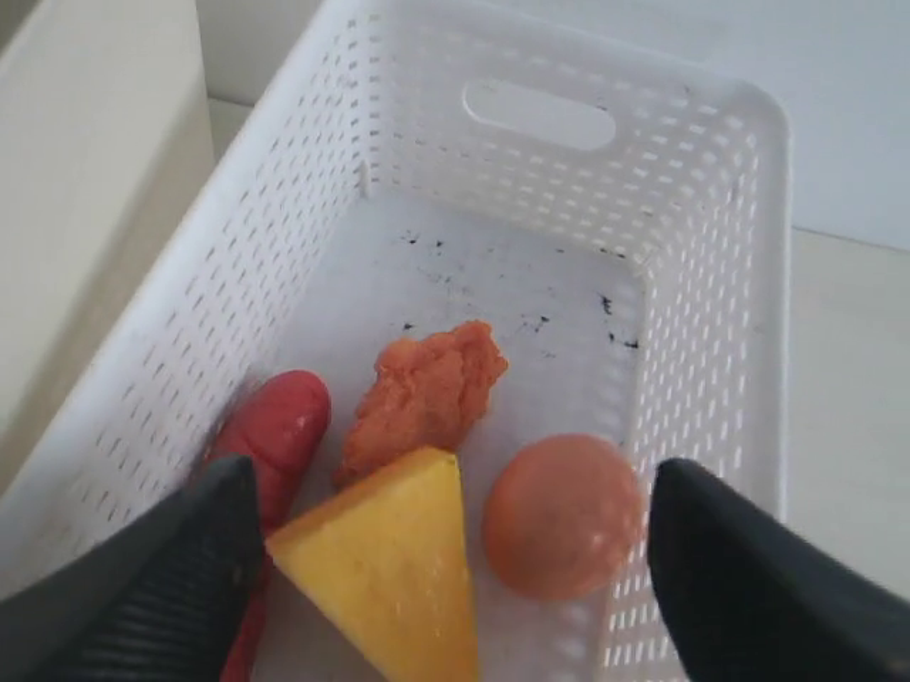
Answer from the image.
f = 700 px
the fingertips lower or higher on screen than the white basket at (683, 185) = lower
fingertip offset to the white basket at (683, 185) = 8 centimetres right / 3 centimetres up / 14 centimetres forward
